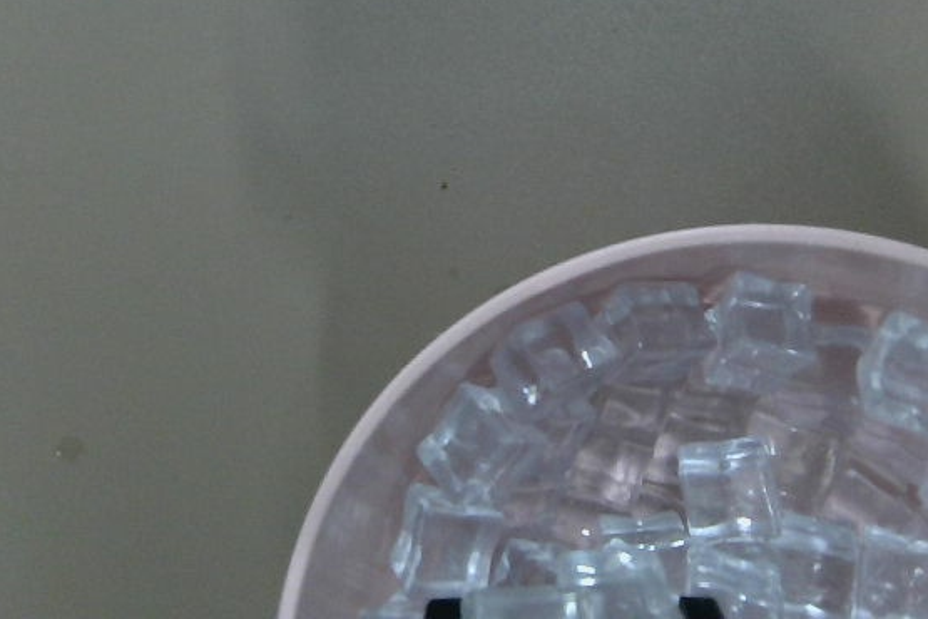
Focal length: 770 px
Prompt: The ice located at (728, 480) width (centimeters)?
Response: 2.4 cm

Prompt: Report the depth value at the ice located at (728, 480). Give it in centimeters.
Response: 20.3 cm

